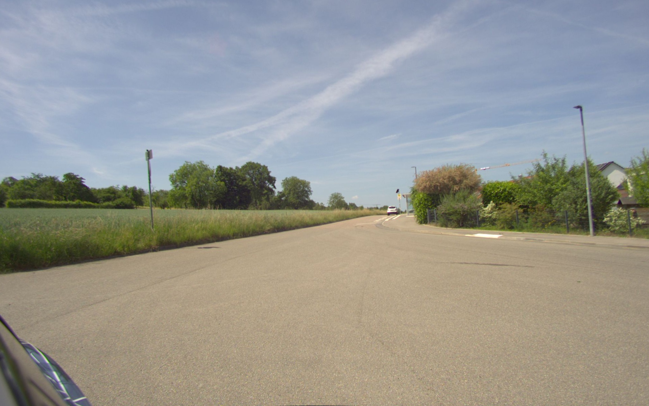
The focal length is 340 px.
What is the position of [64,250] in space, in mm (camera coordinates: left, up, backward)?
(6937, -1294, -9182)

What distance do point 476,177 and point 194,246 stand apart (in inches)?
789

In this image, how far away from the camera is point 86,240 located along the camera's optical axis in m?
9.68

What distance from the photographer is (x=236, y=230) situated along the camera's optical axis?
17.6 metres

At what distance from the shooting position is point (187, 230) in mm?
13999

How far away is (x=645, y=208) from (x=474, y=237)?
10550 mm

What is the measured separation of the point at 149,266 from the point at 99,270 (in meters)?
1.12

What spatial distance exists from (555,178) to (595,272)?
1643 cm

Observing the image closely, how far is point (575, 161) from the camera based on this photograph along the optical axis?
71.7ft

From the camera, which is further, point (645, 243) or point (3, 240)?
point (645, 243)

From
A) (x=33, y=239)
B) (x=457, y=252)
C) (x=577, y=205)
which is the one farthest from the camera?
(x=577, y=205)

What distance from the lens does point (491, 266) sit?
883cm

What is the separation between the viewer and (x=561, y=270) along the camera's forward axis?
8305 millimetres

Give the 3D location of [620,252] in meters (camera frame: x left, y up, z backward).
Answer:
(-10.34, -1.69, -11.58)

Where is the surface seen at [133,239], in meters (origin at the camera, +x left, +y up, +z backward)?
(6.38, -1.24, -11.54)

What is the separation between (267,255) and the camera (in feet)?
35.9

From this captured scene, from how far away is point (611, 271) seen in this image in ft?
26.3

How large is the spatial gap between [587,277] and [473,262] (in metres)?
2.68

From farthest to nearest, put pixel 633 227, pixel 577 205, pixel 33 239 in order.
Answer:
pixel 577 205
pixel 633 227
pixel 33 239

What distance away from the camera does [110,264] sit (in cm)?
920

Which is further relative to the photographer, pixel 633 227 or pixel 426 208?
pixel 426 208

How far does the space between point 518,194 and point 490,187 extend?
2.89 metres

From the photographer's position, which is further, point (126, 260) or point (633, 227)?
point (633, 227)
